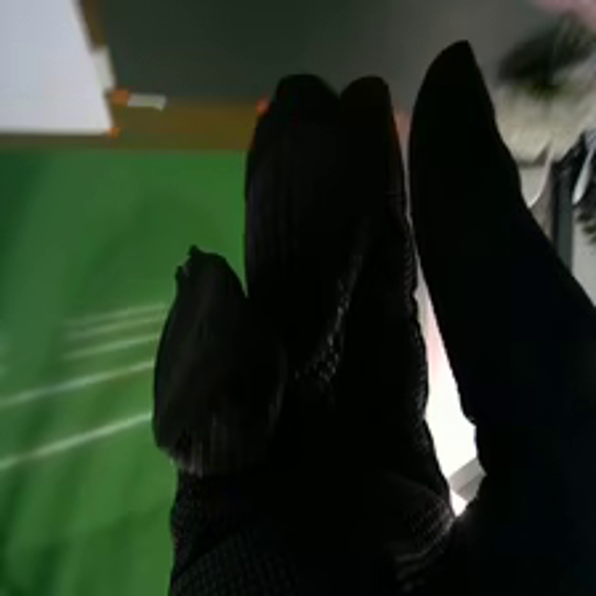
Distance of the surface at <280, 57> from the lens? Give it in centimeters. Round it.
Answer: 20cm
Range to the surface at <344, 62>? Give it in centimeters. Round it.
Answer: 22cm
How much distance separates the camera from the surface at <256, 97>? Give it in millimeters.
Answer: 243mm
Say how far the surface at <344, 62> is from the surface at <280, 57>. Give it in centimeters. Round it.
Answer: 5cm
